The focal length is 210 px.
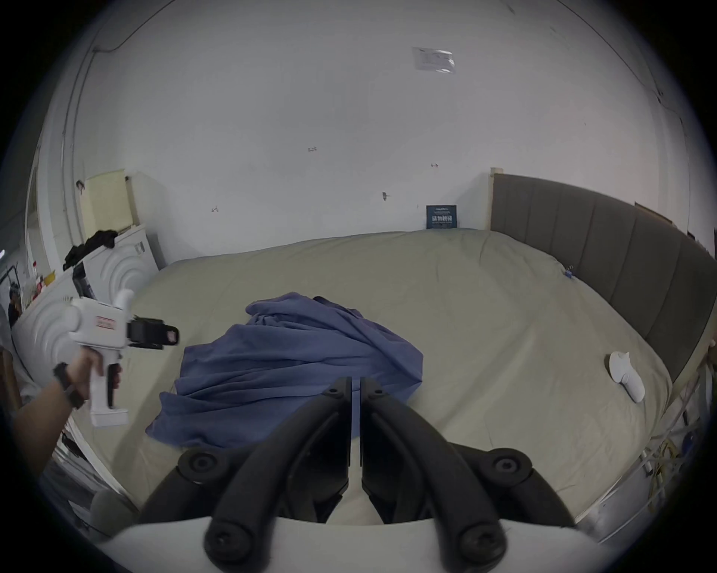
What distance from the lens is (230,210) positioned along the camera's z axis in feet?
3.376

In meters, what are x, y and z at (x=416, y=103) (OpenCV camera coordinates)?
(0.289, -0.917, 0.773)

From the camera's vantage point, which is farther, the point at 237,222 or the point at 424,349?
the point at 237,222

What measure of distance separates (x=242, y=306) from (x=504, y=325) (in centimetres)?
66.2

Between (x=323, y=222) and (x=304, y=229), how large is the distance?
0.114 meters

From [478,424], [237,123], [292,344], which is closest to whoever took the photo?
[478,424]

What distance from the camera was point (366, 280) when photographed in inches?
23.89

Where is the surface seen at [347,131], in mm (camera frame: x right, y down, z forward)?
(-53, -760, 857)

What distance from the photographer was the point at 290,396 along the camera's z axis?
0.925 ft

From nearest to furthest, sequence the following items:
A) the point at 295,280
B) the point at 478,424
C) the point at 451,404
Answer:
the point at 478,424 < the point at 451,404 < the point at 295,280

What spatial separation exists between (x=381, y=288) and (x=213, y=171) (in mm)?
1168

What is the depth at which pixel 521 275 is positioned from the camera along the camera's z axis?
509 millimetres

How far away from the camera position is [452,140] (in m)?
0.862

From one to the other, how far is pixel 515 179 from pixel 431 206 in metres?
0.465

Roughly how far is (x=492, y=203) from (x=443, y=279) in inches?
28.82

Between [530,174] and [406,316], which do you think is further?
[530,174]

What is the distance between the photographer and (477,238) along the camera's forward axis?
0.829m

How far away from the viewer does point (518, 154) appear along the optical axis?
2.795ft

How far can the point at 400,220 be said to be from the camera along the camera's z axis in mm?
1084

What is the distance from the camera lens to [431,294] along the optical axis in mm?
506

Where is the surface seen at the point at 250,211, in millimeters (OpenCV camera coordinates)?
(-606, -423, 1038)

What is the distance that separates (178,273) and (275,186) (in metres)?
0.719
